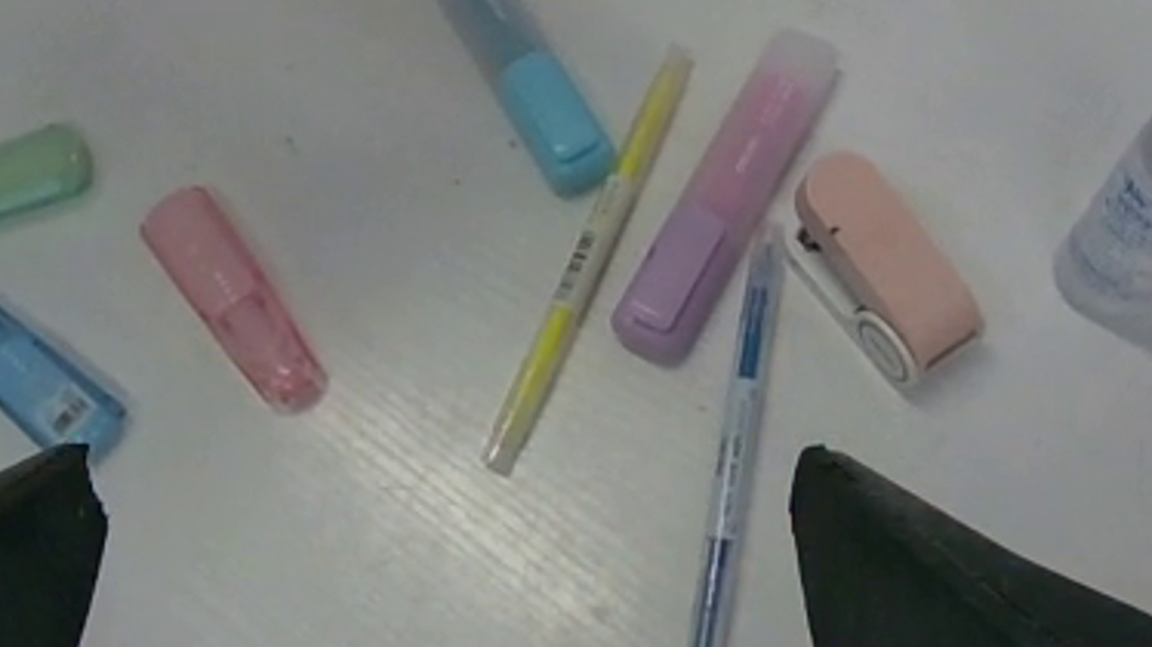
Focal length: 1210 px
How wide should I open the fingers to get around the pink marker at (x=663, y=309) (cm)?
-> 2.5 cm
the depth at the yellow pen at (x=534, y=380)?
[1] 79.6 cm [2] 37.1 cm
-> [2] 37.1 cm
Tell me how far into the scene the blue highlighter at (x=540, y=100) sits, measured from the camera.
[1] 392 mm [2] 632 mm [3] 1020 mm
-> [1] 392 mm
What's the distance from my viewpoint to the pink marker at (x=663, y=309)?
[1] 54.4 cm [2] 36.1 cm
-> [2] 36.1 cm
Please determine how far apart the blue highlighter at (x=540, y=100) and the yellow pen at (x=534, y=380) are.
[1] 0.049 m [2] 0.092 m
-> [2] 0.092 m
